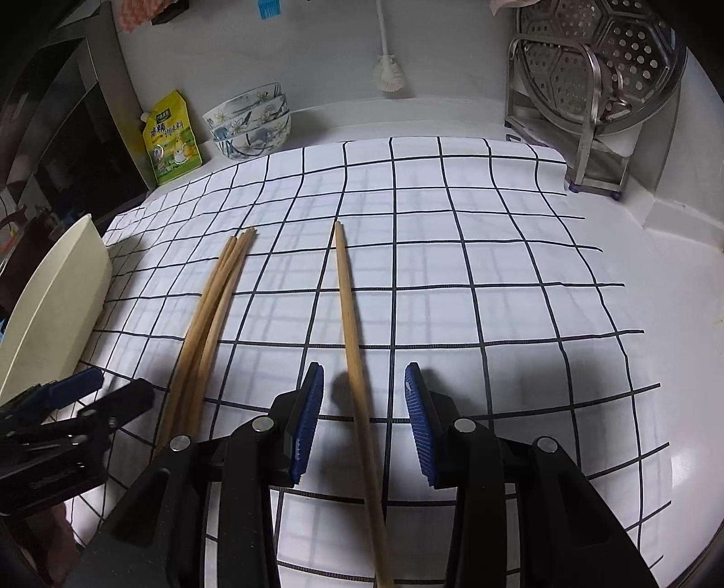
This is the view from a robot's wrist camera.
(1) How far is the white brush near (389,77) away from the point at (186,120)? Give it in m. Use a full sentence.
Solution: As the crow flies, the white brush near (389,77) to the point at (186,120) is 0.36 m.
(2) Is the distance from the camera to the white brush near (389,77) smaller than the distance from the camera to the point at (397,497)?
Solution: no
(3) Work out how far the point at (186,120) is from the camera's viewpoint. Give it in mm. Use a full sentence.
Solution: The point at (186,120) has a depth from the camera of 341 mm.
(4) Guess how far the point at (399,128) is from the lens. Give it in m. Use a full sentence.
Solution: The point at (399,128) appears at a camera distance of 0.34 m.
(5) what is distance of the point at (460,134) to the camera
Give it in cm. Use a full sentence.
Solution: Relative to the camera, the point at (460,134) sits at a depth of 32 cm.
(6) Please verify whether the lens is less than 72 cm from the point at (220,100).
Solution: yes
